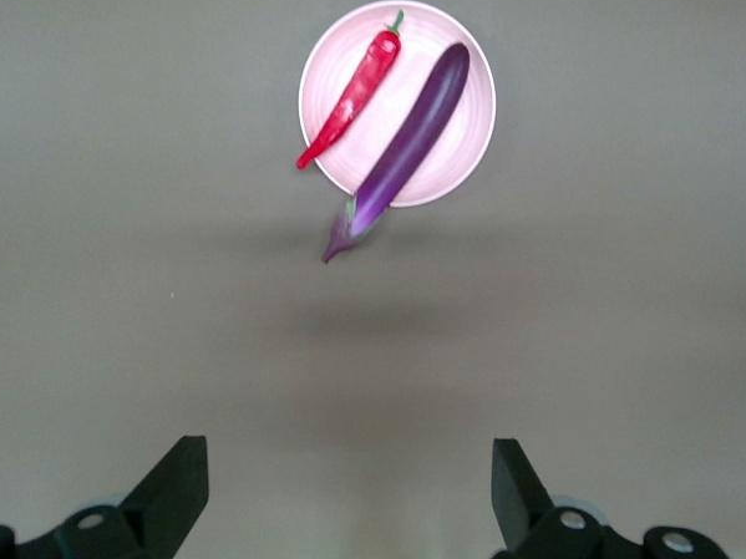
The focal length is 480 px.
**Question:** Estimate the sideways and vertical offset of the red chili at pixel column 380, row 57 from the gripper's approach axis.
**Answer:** right by 8 mm, then up by 238 mm

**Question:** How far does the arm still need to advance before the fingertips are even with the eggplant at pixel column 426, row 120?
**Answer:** 322 mm

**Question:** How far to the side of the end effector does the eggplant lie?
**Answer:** right by 53 mm

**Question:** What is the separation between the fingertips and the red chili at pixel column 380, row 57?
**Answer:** 407 mm

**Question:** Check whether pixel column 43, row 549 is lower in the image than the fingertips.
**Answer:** yes

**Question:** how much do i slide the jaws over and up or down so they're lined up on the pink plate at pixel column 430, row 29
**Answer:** right by 57 mm, then up by 268 mm

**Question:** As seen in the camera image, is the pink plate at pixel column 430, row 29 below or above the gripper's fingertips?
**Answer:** above

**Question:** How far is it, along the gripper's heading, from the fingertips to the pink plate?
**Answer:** 335 mm

